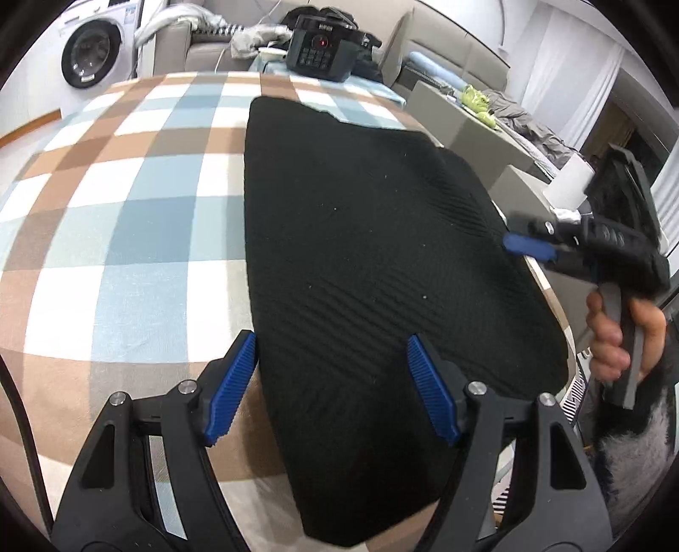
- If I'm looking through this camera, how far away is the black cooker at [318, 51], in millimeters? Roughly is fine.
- 777 mm.
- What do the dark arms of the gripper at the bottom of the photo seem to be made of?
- They seem to be made of plastic.
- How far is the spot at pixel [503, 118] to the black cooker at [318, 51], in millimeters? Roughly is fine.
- 2305 mm.
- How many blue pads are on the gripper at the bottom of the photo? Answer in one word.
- Two
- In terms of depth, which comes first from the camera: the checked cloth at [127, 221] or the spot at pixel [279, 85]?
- The checked cloth at [127, 221].
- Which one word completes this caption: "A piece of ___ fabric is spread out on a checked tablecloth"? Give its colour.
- Black
